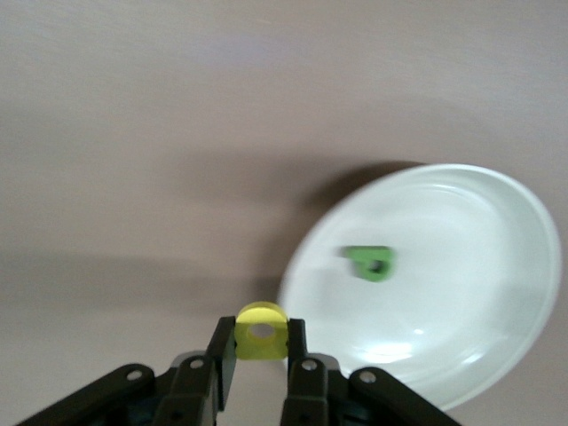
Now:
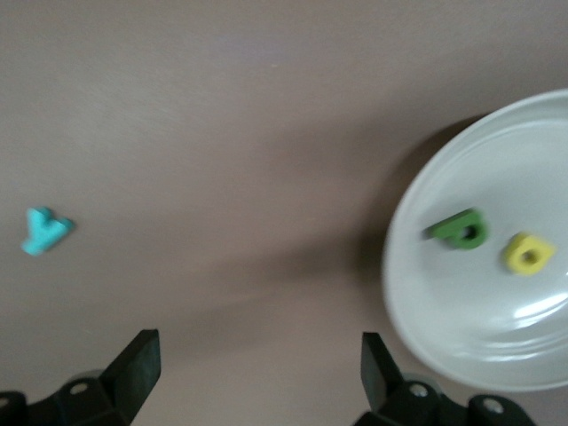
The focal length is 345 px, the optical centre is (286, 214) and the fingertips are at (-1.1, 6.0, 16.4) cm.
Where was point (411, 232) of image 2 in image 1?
[330, 244]
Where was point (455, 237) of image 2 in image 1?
[364, 265]
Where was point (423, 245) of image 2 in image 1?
[336, 260]
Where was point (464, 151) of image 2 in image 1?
[396, 189]
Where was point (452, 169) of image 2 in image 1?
[385, 202]
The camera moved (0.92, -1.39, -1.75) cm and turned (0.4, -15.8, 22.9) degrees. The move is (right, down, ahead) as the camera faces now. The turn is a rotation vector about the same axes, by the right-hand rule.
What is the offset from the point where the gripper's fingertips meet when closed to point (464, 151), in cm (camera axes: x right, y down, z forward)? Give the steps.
Same point in image 1: (396, 189)
Lens distortion: small
Corrected for the turn = (396, 189) rotated by (-0.4, 15.8, -22.9) degrees = (489, 121)
Parallax in y = 121 - 151 = -30 px
Pixels from centre = 121 - 214 = -93 px
Depth = (focal length · move down - pixels from centre · move ahead) / parallax = (345 · (-1.39) - (-93) · (-1.75)) / (-30) = (-479.55 - 162.75) / (-30) = -642.3 / (-30) = 21.4 cm
Right of the camera ≈ 11.2 cm
Down from the camera ≈ -4.0 cm
Offset = (right, down, depth) - fingertips = (11.2, -4.0, 21.4) - (-1.1, 6.0, 16.4) = (12.3, -10.0, 5.0) cm
Between the fingers? no
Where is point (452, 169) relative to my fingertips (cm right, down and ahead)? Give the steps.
Same point in image 1: (385, 202)
Lens distortion: small
Corrected for the turn = (385, 202) rotated by (-0.4, 15.8, -22.9) degrees = (483, 140)
Parallax in x = 483 - 452 = 31 px
Pixels from centre = 483 - 286 = 197 px
Depth = (focal length · move right - pixels from centre · move ahead) / parallax = (345 · 0.92 - 197 · (-1.75)) / 31 = (317.4 - (-344.75)) / 31 = 662.15 / 31 = 21.4 cm
Right of the camera = (x - centre x) · depth / focal length = (452 - 286) · 21.4 / 345 = 10.3 cm
Down from the camera = (y - centre y) · depth / focal length = (169 - 214) · 21.4 / 345 = -2.8 cm
Offset = (right, down, depth) - fingertips = (10.3, -2.8, 21.4) - (-1.1, 6.0, 16.4) = (11.4, -8.8, 5.0) cm
Between the fingers? no
